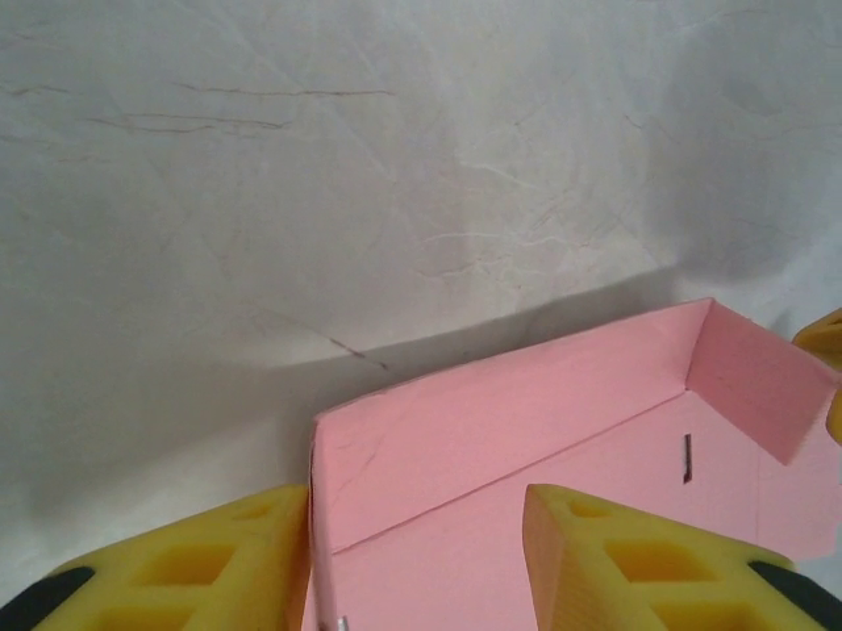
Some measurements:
Q1. If the hand keeps moving straight where it points, how far until the fingertips are level with the paper box located at (679, 413)?
A1. About 9.0 cm along the axis.

Q2. Sideways adjustment for the paper box located at (679, 413)?
A2. Close to 10.0 cm right.

